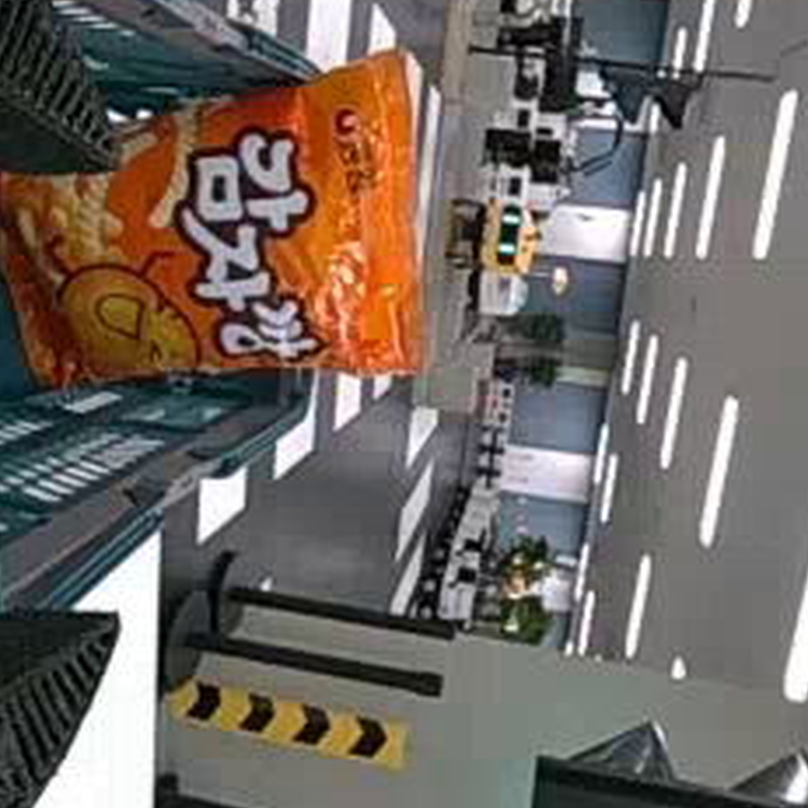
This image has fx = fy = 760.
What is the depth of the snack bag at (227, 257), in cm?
41.6
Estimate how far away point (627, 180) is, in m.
11.702
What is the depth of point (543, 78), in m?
8.939
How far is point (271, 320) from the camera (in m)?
0.398
